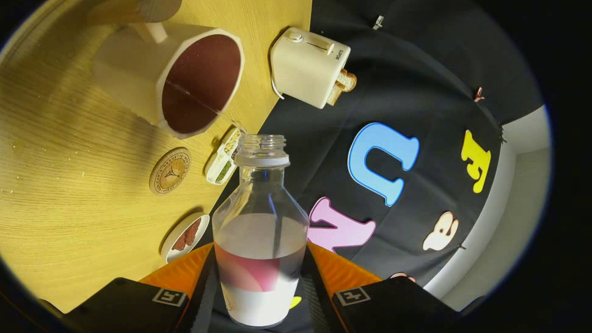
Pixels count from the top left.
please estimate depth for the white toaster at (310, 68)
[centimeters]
36.2 cm
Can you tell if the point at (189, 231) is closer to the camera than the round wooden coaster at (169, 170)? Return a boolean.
false
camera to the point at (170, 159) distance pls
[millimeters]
229 mm
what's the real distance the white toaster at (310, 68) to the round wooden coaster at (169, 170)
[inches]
13.4 in
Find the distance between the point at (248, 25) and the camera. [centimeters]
23.4 cm
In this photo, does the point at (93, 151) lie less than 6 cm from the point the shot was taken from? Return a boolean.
false
